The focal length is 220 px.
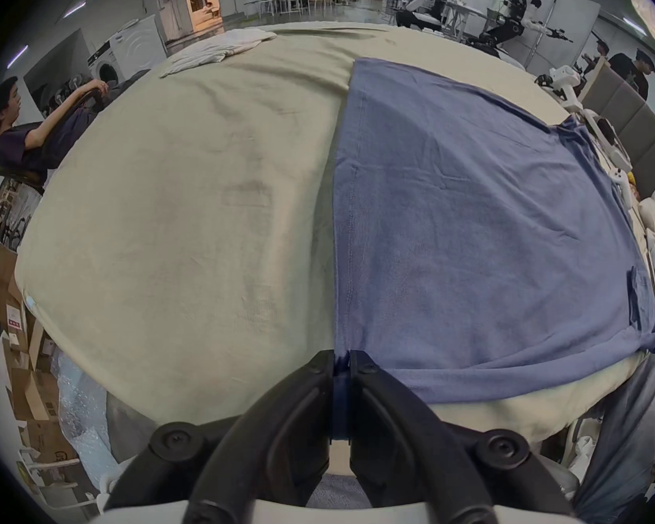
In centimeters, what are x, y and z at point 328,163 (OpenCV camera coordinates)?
(0.0, -8.4, 18.0)

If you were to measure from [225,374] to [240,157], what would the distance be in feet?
0.60

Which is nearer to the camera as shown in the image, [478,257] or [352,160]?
[478,257]

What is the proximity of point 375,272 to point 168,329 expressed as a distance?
0.506 feet

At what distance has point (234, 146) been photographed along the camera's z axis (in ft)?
0.64

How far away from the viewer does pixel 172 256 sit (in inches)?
6.06

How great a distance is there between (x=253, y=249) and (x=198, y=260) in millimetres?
46

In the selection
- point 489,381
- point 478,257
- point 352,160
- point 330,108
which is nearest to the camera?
point 489,381

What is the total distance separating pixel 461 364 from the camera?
0.409 ft

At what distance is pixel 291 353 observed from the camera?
12.9 centimetres

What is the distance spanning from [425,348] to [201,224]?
0.19 m

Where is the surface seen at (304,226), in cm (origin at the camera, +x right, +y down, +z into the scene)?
(-1.7, -2.5, 15.9)

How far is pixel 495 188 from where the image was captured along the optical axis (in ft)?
0.55

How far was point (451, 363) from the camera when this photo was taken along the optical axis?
0.12 meters

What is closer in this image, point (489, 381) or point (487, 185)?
point (489, 381)

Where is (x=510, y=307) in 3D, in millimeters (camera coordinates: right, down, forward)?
(143, 37, 134)

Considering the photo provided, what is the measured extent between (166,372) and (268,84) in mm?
355

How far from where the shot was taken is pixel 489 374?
0.12 meters

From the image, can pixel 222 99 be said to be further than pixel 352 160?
Yes

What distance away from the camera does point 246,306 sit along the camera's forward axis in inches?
5.51

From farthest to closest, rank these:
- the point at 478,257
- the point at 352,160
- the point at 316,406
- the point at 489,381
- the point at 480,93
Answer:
1. the point at 480,93
2. the point at 352,160
3. the point at 478,257
4. the point at 489,381
5. the point at 316,406

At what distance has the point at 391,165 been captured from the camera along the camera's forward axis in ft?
0.57

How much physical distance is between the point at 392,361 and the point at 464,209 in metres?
0.13
